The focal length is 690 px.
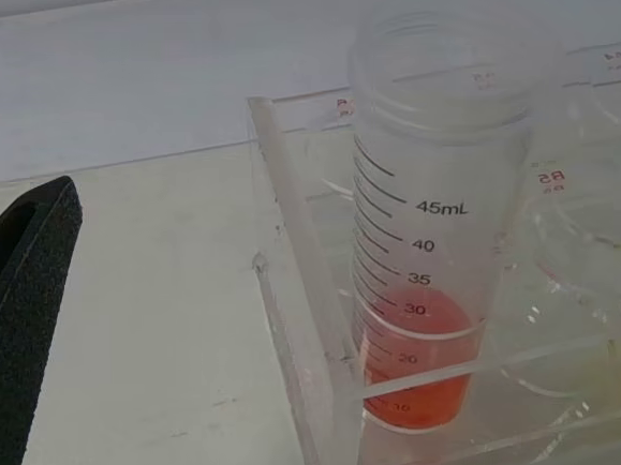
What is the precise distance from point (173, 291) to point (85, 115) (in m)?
0.092

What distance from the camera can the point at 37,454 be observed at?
0.191 m

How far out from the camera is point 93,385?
0.204 m

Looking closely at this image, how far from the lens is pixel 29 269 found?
0.097m

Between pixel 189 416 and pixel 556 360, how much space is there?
0.356ft

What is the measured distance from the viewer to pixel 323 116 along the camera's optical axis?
0.908ft

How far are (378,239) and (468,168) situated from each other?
0.079 ft

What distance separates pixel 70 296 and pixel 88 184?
49 mm

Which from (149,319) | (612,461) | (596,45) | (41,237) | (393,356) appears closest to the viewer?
(41,237)

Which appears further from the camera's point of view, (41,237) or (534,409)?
(534,409)

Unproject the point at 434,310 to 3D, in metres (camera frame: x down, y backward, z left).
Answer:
(0.014, -0.128, -0.023)

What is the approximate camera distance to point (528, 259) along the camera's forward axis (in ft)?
0.752

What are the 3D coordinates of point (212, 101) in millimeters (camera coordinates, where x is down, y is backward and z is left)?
(-53, -280, 40)

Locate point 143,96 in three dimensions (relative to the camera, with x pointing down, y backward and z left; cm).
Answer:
(-5.6, -28.0, 6.8)

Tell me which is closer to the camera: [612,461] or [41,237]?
[41,237]

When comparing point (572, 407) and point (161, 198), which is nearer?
point (572, 407)

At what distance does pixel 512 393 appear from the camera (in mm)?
200

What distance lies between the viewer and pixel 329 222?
9.38 inches

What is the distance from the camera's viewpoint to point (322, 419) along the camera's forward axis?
0.188 metres

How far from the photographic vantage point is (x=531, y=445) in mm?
193

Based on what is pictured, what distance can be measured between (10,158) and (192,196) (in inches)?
2.83

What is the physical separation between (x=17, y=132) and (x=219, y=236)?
0.094m

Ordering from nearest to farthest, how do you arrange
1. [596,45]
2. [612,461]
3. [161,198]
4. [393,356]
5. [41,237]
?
[41,237], [393,356], [612,461], [161,198], [596,45]
